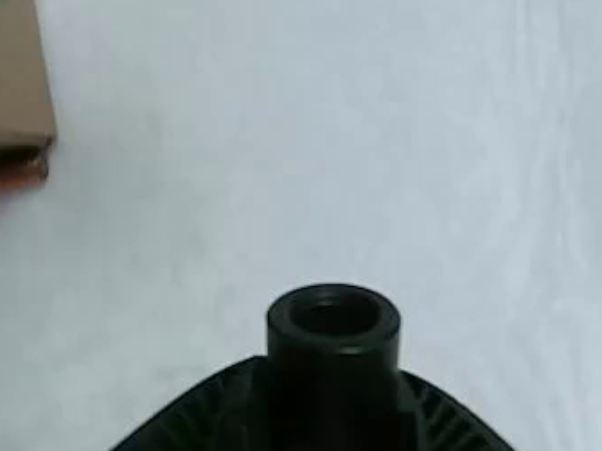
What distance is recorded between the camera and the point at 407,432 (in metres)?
0.125

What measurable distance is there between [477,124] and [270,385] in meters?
0.131

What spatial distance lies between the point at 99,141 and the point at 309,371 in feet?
0.484

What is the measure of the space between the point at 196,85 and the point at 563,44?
0.106m

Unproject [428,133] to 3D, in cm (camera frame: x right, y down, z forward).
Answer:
(3.7, -2.7, 23.5)

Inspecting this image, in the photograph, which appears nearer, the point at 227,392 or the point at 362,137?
the point at 227,392

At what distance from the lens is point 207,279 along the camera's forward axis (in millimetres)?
244

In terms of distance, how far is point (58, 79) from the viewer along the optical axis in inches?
9.72

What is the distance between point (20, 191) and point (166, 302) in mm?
54

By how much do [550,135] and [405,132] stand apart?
4.2 cm

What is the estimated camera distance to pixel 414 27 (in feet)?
0.768

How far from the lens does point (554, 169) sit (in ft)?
0.759

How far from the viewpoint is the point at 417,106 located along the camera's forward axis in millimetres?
235

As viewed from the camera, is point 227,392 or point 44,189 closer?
point 227,392

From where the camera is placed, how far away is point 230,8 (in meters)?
0.241

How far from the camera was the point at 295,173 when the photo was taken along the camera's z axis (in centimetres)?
24.0

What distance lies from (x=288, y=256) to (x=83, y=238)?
0.203 ft

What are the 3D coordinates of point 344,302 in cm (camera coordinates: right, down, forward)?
(0.7, 1.3, 13.5)

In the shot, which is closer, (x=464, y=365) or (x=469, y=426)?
(x=469, y=426)

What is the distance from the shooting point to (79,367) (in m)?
0.250

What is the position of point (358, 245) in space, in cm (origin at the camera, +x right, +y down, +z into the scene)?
(1.7, 0.6, 23.8)
